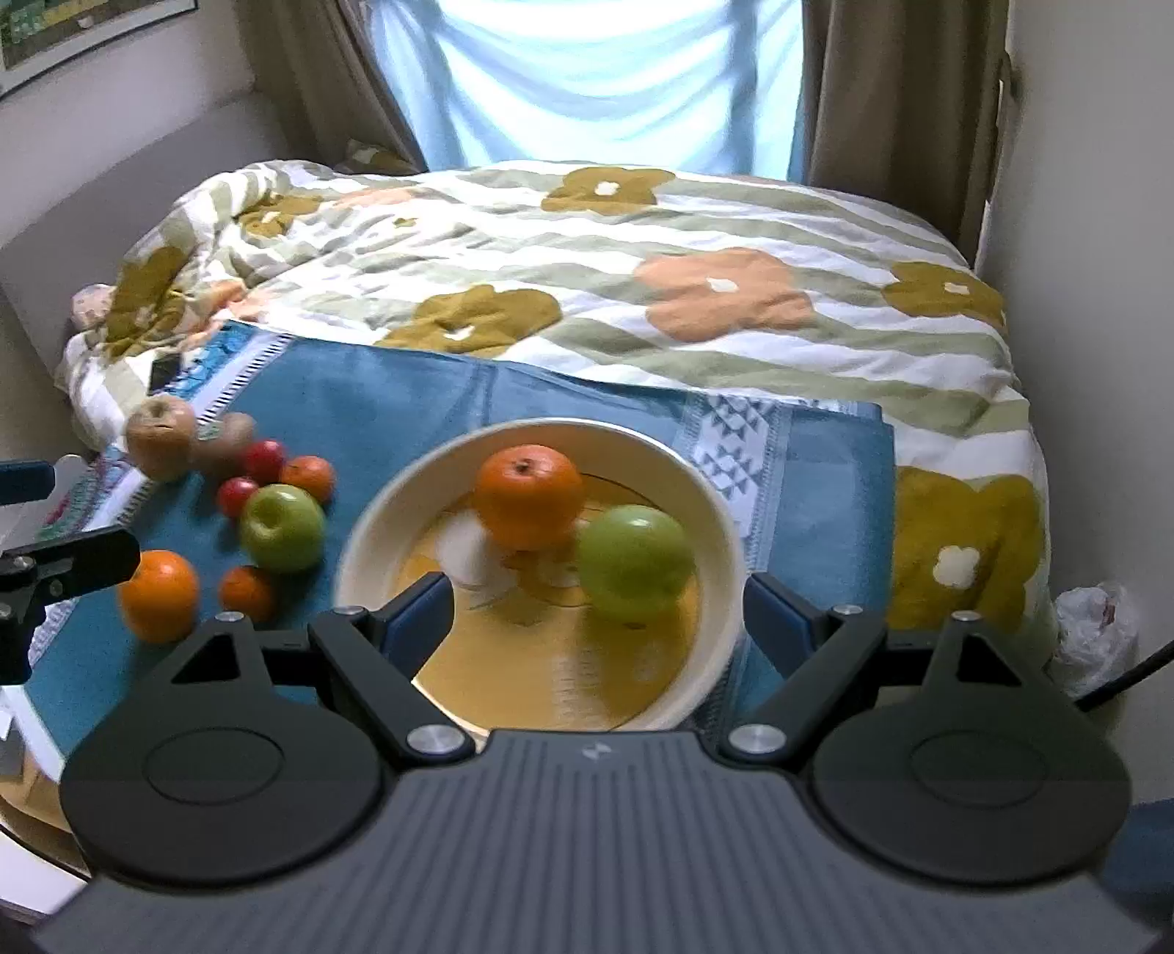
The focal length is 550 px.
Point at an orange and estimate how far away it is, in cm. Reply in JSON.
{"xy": [161, 597], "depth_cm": 23.8}
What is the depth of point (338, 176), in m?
1.38
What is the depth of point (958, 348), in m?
0.63
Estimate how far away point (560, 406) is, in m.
0.38
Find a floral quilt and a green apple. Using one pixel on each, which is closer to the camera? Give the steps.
Floral quilt: at (605, 273), depth ~ 85.4 cm
Green apple: at (633, 558), depth ~ 23.4 cm
Compare the depths: 23.4 < 85.4
Closer: green apple
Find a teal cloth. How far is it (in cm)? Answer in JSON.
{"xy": [365, 409], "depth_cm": 39.5}
